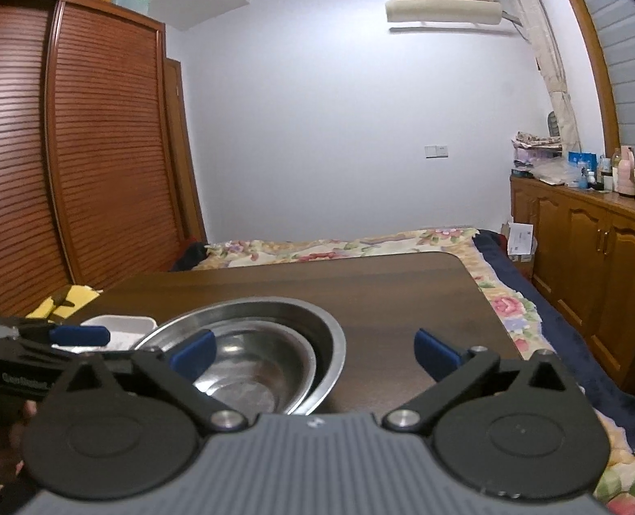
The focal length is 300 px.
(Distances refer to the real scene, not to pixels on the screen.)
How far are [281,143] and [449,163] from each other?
49.39 inches

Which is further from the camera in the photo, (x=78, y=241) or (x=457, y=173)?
(x=457, y=173)

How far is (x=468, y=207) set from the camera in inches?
79.77

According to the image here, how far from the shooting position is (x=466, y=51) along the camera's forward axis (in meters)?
1.65

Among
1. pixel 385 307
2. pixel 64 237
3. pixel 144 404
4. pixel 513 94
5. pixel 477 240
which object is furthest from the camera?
pixel 513 94

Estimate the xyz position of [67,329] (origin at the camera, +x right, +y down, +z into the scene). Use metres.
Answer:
(-0.186, 0.053, 0.161)

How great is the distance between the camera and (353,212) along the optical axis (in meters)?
2.22

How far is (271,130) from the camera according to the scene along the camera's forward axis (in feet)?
7.02

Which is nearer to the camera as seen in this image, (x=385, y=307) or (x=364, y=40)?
(x=385, y=307)

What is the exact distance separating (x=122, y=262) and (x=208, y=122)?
5.312 feet

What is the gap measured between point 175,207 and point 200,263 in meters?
0.34

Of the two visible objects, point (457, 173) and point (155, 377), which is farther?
point (457, 173)

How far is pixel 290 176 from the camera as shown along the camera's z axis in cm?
222.5

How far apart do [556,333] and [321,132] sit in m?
1.96

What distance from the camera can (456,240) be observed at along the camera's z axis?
1.28 meters

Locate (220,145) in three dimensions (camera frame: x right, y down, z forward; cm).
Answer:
(-78.6, -91.9, 225.4)

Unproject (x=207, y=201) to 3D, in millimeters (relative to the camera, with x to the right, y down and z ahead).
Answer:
(-943, -479, 2431)

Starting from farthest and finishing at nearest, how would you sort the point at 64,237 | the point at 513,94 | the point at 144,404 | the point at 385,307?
1. the point at 513,94
2. the point at 64,237
3. the point at 385,307
4. the point at 144,404

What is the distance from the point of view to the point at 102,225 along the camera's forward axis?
0.96 m

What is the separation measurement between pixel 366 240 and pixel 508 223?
1116 mm

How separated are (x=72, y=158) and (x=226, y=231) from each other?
169.9cm

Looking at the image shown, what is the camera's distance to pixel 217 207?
2.42m

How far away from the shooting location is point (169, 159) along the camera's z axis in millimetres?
1351
